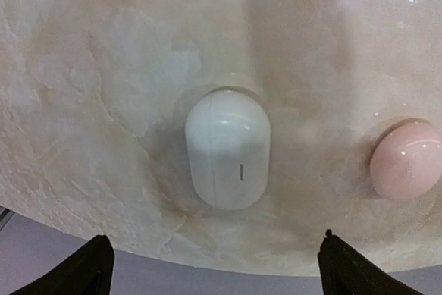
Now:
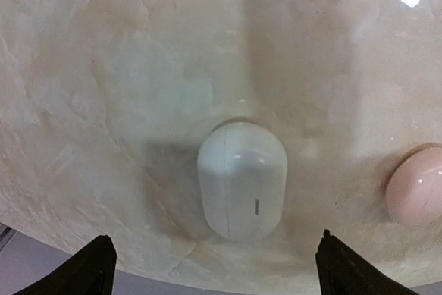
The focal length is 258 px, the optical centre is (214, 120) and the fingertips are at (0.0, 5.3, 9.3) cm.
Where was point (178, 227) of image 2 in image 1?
[169, 200]
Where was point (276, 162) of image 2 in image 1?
[260, 129]
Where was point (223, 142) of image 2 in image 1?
[209, 108]
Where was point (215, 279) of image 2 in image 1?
[206, 256]
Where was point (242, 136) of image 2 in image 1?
[227, 103]
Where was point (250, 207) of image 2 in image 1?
[235, 172]
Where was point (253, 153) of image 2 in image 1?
[238, 119]
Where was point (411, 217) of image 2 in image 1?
[397, 193]
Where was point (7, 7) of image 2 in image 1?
out of view
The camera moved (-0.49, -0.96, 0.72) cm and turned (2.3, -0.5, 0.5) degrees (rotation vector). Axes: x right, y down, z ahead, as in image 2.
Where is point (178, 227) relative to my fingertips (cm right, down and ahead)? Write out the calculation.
In image 1: (169, 200)
Lens distortion: too large to triangulate
Estimated depth ≈ 16.1 cm
Right of the camera ≈ -2.4 cm
Down from the camera ≈ 7.1 cm
Offset = (right, down, depth) - fingertips = (-2.4, 7.1, 16.1) - (0.0, 5.3, 9.3) = (-2.4, 1.8, 6.8) cm
Is that point where the fingertips would close? no
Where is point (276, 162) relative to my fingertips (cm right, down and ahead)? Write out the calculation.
In image 1: (260, 129)
Lens distortion: small
Corrected for the turn = (260, 129) rotated by (-2.3, 0.5, -0.5) degrees = (263, 139)
Disparity in y = 139 - 162 = -23 px
Pixels from centre = 139 - 120 = 19 px
Depth = (focal length × move down - pixels from centre × move ahead) / disparity = (258 × (-0.96) - 19 × 0.72) / (-23) = (-247.68 - 13.68) / (-23) = -261.36 / (-23) = 11.4 cm
Right of the camera = (x - centre x) × depth / focal length = (276 - 214) × 11.4 / 258 = 2.7 cm
Down from the camera = (y - centre y) × depth / focal length = (162 - 120) × 11.4 / 258 = 1.9 cm
Offset = (right, down, depth) - fingertips = (2.7, 1.9, 11.4) - (0.0, 5.3, 9.3) = (2.7, -3.4, 2.1) cm
Is that point where the fingertips would close? no
